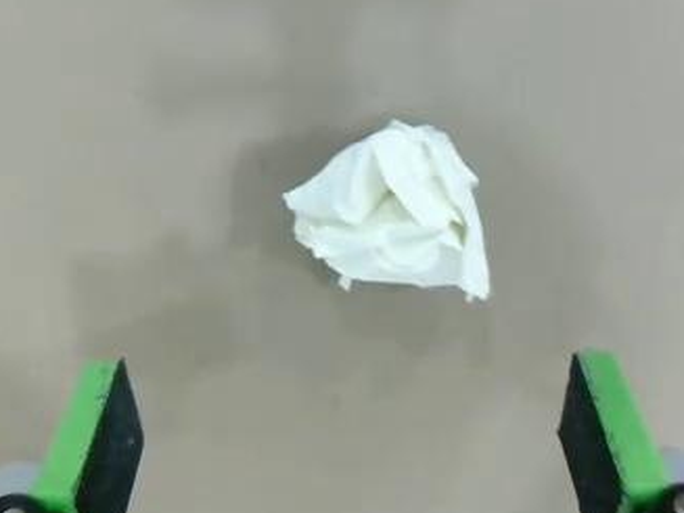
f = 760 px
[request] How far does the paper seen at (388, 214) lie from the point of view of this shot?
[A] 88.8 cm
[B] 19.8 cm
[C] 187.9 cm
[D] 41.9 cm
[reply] B
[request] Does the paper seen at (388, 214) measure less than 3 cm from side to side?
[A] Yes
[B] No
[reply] B
